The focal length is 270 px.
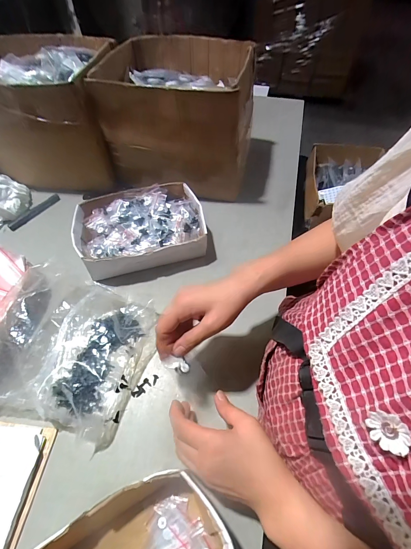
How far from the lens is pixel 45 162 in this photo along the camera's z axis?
0.66m

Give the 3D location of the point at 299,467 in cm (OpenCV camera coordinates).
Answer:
(9.9, 20.3, 28.8)

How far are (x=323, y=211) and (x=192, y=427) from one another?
714 millimetres

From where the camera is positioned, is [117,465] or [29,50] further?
[29,50]

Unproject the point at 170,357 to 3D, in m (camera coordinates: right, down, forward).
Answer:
(-0.045, 0.107, 0.354)

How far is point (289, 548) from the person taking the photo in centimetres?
25.7

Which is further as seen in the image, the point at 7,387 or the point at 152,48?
the point at 152,48

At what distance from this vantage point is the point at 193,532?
0.32 m

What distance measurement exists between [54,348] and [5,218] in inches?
17.28

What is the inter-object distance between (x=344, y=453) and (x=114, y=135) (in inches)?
26.34

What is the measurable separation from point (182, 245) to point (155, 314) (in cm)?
13.6

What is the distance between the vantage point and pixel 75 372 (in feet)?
1.20

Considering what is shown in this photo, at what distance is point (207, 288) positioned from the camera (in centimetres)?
34.9

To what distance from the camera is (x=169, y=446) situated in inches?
14.99

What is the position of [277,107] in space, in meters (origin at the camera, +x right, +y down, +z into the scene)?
(0.262, -0.604, 0.996)

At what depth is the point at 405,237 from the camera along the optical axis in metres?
0.20

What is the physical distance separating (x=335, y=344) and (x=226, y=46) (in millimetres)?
805

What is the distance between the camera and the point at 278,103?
1.01m

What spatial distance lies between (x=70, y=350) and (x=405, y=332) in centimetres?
38.3

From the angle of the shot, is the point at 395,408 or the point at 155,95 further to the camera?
the point at 155,95

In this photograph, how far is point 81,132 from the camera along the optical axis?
60.0 cm

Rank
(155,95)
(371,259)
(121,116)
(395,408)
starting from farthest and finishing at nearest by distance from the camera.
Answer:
1. (121,116)
2. (155,95)
3. (371,259)
4. (395,408)

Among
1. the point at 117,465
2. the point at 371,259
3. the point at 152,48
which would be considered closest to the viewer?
the point at 371,259
